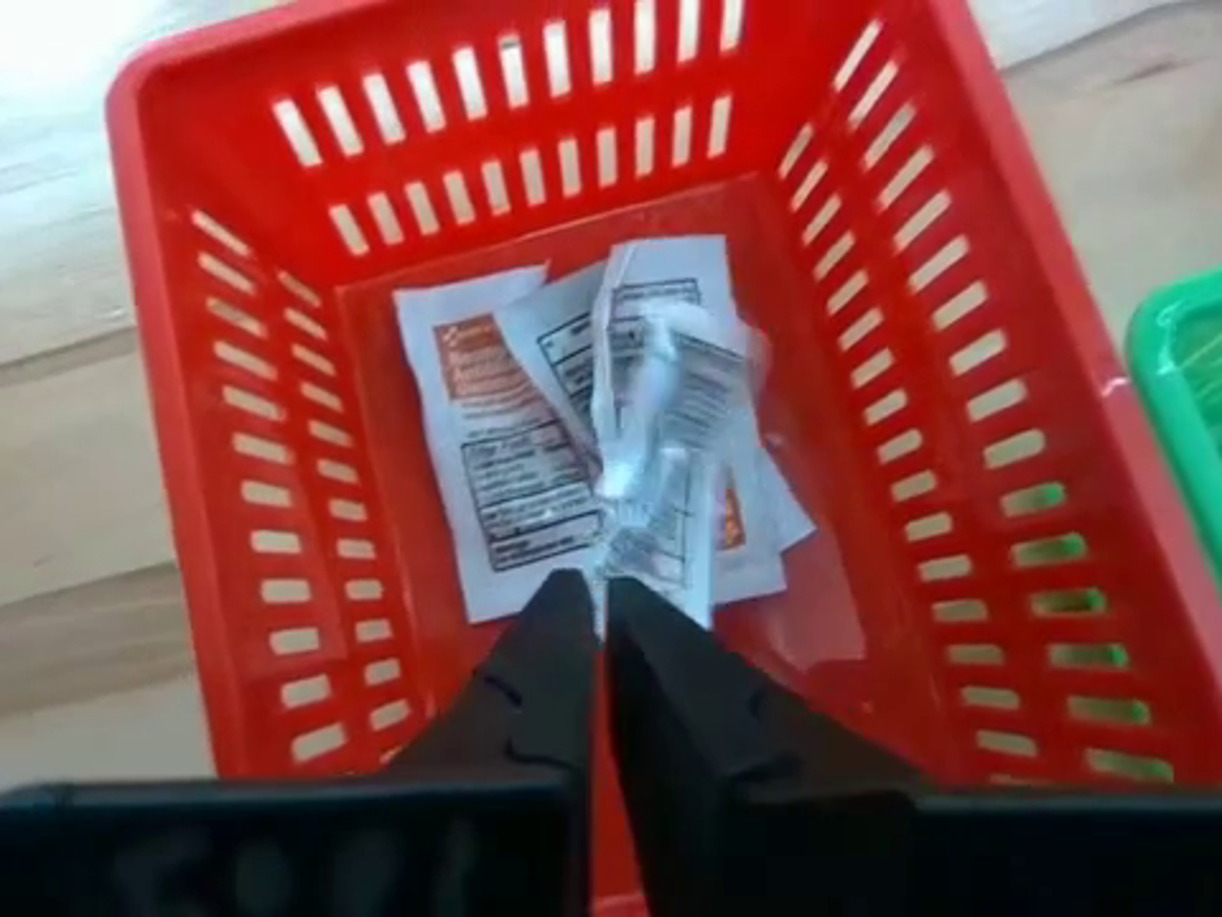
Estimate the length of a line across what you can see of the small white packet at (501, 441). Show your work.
Real span ≈ 2.5 cm
Opposite edges: (432, 458), (564, 427)
Span in pixels = √((564 - 432)² + (458 - 427)²) = 136 px
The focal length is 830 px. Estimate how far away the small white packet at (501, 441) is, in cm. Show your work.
Depth = focal length × real span / span in pixels = 830 × 2.5 / 136 = 15.3 cm
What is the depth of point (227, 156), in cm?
12.4
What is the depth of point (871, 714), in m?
0.14
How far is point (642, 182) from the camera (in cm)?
15.6
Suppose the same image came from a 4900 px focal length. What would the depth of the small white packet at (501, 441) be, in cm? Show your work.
Depth = focal length × real span / span in pixels = 4900 × 2.5 / 136 = 90.1 cm
